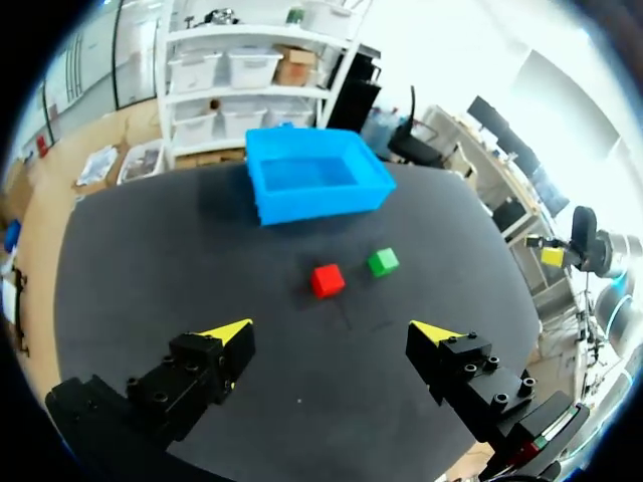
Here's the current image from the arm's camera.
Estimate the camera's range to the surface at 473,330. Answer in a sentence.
I'd estimate 0.326 metres.
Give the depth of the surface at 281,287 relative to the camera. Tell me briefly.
0.265 metres or so.
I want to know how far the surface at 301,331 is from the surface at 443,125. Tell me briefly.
Around 3.112 metres, point to point.
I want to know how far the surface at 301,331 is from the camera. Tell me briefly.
Approximately 0.243 metres.
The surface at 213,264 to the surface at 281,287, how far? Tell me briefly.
Just about 0.097 metres.
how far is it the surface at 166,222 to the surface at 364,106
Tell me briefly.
Straight line: 1.702 metres.
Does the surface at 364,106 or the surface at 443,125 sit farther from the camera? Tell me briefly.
Looks like the surface at 443,125.
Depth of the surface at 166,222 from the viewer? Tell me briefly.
Approximately 0.249 metres.
